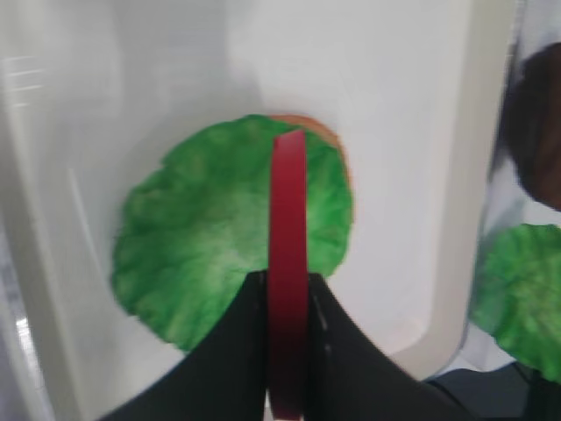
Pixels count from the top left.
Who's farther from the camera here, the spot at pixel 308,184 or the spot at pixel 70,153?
spot at pixel 308,184
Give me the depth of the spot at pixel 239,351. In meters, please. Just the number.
0.078
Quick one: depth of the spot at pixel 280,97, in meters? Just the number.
0.210
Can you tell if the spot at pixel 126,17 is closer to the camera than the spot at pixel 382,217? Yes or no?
yes
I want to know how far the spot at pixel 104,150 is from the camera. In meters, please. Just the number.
0.187
